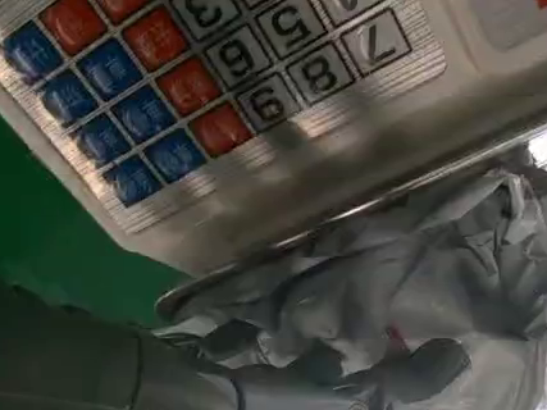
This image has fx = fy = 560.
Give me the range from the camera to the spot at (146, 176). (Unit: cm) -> ~18.5 cm
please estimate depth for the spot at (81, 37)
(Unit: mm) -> ~159 mm
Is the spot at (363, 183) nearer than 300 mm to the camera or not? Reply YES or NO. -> YES
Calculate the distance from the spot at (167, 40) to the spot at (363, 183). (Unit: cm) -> ~7.0 cm
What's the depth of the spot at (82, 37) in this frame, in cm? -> ~15.9 cm
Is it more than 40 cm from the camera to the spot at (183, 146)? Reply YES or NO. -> NO
